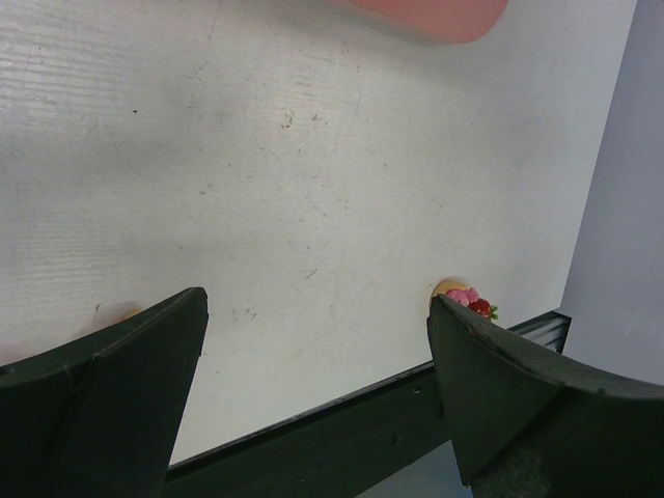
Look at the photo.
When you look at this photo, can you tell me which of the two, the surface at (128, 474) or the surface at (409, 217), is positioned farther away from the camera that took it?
My answer is the surface at (409, 217).
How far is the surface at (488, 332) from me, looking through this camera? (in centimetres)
I'd estimate 10 cm.
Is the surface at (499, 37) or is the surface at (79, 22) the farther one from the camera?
The surface at (499, 37) is more distant.
